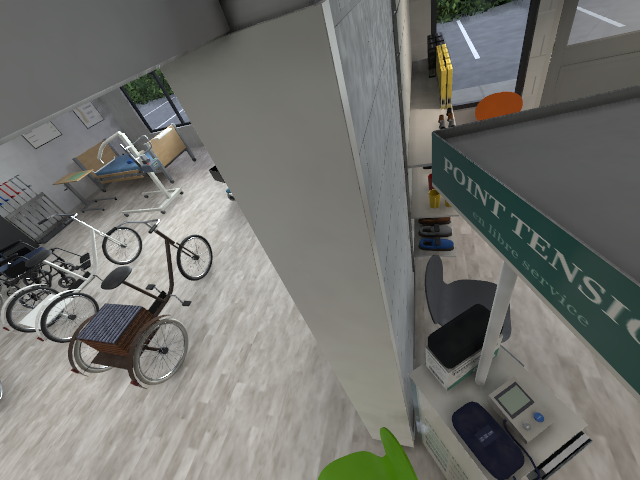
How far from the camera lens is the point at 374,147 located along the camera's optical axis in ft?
2.292

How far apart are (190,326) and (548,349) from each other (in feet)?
10.222

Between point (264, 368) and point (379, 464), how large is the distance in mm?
1276

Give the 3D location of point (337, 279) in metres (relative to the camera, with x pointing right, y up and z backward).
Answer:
(0.043, -0.097, -0.695)

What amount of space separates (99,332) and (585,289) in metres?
3.036

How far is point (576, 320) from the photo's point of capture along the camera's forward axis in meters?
0.389

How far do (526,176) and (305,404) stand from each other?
85.40 inches

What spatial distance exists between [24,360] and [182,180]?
376.7 centimetres

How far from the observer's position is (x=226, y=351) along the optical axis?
2.643 meters

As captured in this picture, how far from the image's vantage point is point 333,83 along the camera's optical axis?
381mm

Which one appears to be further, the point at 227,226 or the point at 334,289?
the point at 227,226

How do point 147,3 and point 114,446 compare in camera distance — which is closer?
point 147,3

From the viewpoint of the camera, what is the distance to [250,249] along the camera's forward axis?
3644 mm

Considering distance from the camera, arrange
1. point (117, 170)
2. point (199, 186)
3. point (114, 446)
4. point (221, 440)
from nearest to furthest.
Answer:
point (221, 440) < point (114, 446) < point (199, 186) < point (117, 170)

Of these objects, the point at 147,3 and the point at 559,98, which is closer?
the point at 147,3

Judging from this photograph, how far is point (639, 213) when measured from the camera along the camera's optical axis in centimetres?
37.5

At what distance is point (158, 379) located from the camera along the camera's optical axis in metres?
2.433

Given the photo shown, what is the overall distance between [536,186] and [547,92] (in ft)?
13.155

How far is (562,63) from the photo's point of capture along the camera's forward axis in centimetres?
309.5

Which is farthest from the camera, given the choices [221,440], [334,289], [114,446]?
[114,446]

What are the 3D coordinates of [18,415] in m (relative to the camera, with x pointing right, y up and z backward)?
(-2.929, -1.705, -2.755)

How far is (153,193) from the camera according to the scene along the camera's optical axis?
5.571m

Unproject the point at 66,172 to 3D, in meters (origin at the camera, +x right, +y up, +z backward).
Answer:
(-5.516, 1.469, -6.172)
